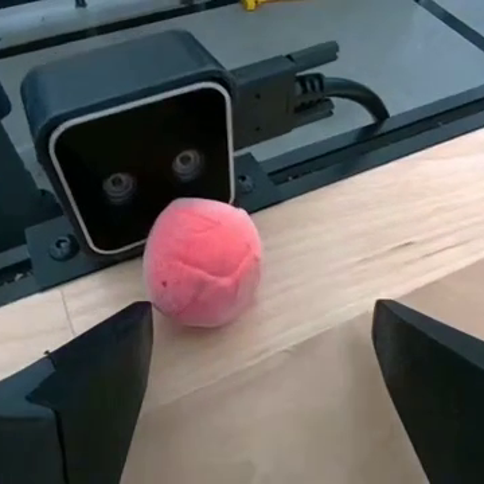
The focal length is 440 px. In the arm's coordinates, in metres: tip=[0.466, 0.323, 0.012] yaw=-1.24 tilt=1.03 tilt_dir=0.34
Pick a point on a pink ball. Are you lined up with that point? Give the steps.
Pink ball: at (202, 261)
Spot straight below the gripper: (259, 333)
Error right in the picture: about -0.014 m
Error up in the picture: about 0.007 m
Picture right, in the arm's axes = (cos(yaw), sin(yaw)) = (cos(-1.24), sin(-1.24)) = (0.325, -0.946)
Picture up, in the arm's axes = (-sin(yaw), cos(yaw)) = (0.946, 0.325)
Move = error right * picture right + error up * picture up = -0.014 * (0.325, -0.946) + 0.007 * (0.946, 0.325) = (0.002, 0.016) m
Goal = tip + move = (0.466, 0.323) + (0.002, 0.016) = (0.468, 0.339) m
Distance to move = sqrt(0.002^2 + 0.016^2) = 0.016 m
Lined up (within 0.02 m)? 0.016 < 0.02, so yes
